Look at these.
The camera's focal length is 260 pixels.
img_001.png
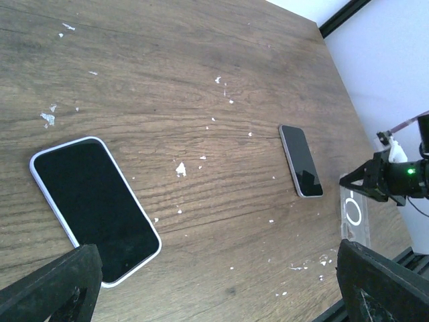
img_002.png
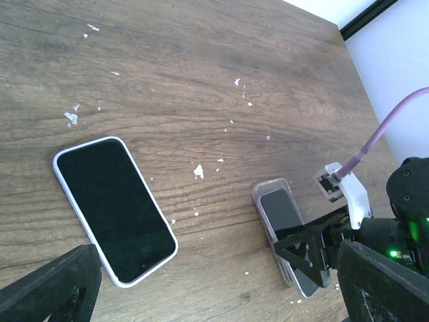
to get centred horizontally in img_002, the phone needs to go right.
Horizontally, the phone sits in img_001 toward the left.
